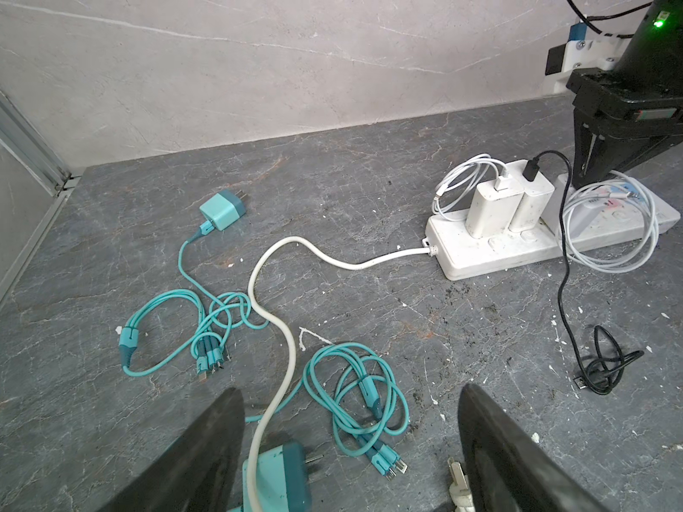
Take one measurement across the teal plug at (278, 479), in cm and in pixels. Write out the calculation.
True size ≈ 3.7 cm
Edges: (257, 483), (307, 475)
Size in the image = sqrt((307 - 257)^2 + (483 - 475)^2) = 51 px
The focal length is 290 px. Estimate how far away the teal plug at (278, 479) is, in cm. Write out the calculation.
Depth = focal length * true size / size in the image = 290 * 3.7 / 51 = 21.0 cm
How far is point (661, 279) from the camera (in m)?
0.335
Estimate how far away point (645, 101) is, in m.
0.215
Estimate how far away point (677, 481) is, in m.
0.224
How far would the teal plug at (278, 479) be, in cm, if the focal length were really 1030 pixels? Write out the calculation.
Depth = focal length * true size / size in the image = 1030 * 3.7 / 51 = 74.7 cm
